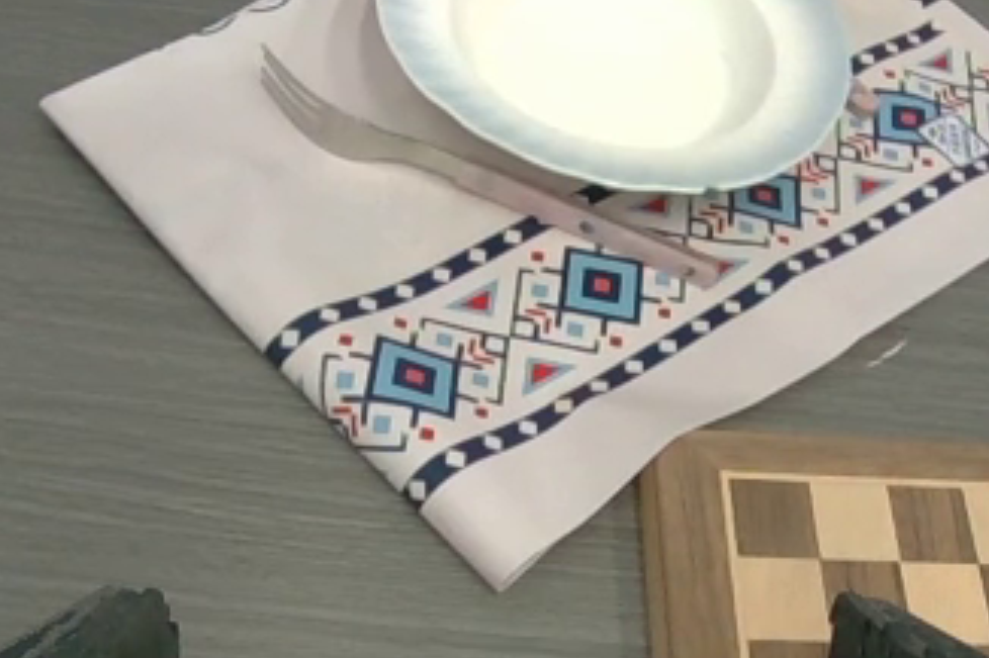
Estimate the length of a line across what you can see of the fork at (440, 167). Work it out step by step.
Actual size ≈ 18.7 cm
Edge pixels: (262, 84), (663, 272)
Size in the image = √((663 − 262)² + (272 − 84)²) = 443 px
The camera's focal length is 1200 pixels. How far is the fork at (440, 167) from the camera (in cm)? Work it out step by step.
Depth = focal length × actual size ÷ size in the image = 1200 × 18.7 ÷ 443 = 50.7 cm
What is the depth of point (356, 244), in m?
0.47
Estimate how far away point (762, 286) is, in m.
0.50
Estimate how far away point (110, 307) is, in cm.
45.1
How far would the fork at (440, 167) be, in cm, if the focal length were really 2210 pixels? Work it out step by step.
Depth = focal length × actual size ÷ size in the image = 2210 × 18.7 ÷ 443 = 93.3 cm
